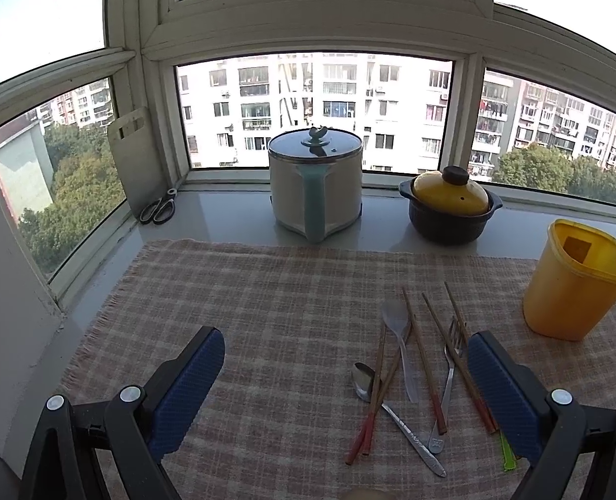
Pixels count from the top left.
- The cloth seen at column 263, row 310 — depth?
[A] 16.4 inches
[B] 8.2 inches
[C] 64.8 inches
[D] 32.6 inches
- A
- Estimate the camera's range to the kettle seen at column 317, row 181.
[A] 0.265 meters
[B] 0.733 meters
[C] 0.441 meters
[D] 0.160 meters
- C
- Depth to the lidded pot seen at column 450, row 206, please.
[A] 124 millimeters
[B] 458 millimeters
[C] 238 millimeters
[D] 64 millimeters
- B
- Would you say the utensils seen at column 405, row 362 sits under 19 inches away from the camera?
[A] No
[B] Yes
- B
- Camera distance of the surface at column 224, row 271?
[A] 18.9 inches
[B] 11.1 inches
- A
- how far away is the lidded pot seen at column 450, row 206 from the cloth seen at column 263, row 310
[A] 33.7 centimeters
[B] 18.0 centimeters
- A
